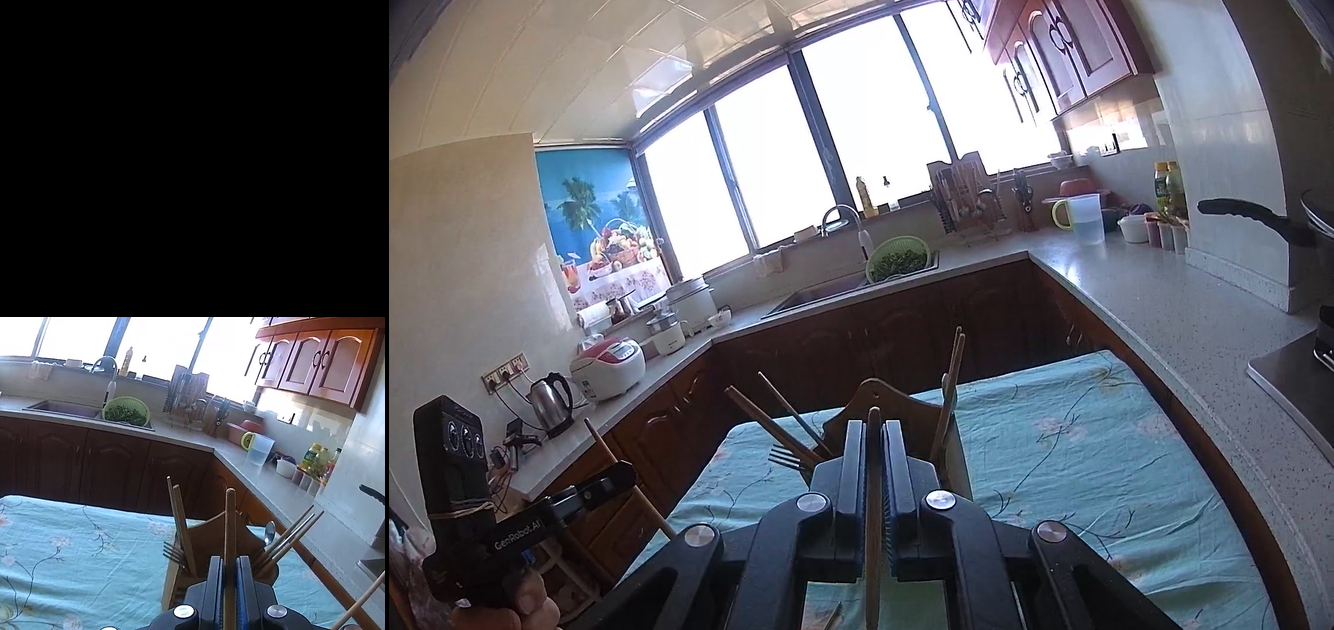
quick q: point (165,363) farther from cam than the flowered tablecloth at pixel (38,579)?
Yes.
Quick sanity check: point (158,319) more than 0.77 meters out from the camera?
Yes.
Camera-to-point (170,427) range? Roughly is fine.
1.7 meters.
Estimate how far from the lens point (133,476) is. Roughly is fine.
1.4 meters.
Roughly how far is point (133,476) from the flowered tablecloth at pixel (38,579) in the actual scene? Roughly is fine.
1.1 meters.
